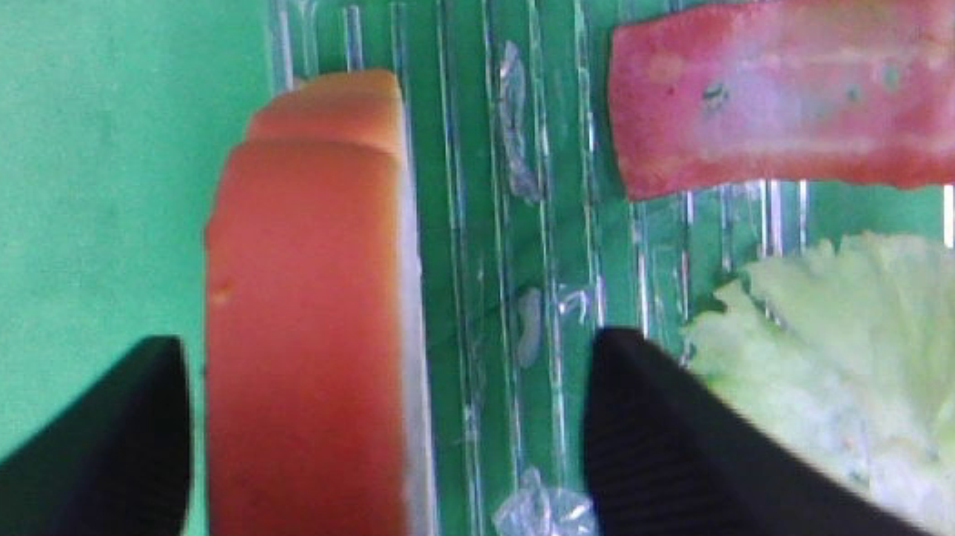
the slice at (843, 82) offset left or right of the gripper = Right 10.4 cm.
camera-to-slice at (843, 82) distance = 20.2 cm.
